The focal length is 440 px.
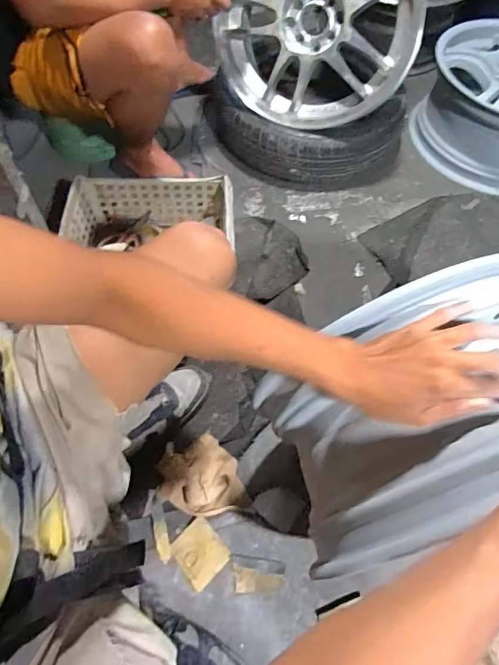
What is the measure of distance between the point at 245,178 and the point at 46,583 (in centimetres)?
92.5

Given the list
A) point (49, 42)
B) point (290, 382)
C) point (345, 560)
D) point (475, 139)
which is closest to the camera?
point (345, 560)

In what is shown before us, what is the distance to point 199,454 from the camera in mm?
803

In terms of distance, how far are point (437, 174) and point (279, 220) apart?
0.471 meters

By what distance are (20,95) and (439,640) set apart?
107.1cm

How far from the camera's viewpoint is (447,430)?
43.3 centimetres

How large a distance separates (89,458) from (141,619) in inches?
7.12

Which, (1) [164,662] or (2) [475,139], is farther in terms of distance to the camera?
(2) [475,139]

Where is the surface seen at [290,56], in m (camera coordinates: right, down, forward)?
(0.097, -0.645, 0.918)

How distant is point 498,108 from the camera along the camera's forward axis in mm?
930

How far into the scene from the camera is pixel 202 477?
786mm

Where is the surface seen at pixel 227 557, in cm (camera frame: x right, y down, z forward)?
(-3.0, 33.6, 76.5)

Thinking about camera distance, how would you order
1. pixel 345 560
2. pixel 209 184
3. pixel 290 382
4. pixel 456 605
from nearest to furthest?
pixel 456 605, pixel 345 560, pixel 290 382, pixel 209 184

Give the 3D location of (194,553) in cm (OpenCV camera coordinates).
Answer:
(-8.1, 33.0, 76.9)

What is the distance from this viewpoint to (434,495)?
420 mm

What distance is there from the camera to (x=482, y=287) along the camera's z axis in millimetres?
462

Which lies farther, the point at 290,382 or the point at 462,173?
the point at 462,173

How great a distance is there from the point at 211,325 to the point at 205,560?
509mm

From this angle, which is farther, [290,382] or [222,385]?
[222,385]

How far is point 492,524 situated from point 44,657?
1.258 feet

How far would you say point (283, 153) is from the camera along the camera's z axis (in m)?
1.007

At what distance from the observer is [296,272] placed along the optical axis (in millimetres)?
970

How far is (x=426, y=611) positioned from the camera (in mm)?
302
